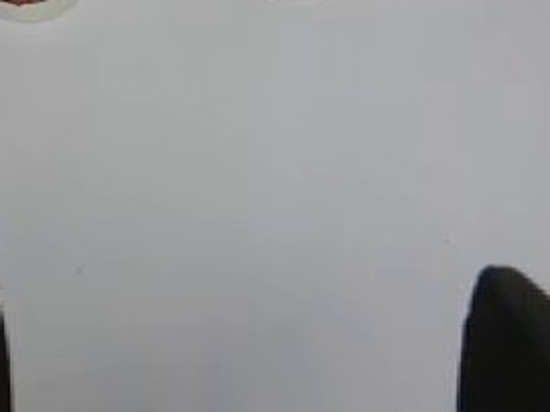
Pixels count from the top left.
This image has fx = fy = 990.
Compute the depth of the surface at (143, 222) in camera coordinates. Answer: ~40.3 cm
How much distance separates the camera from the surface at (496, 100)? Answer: ~44.9 cm
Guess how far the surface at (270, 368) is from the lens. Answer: ~37.1 cm
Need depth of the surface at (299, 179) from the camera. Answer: ~41.9 cm
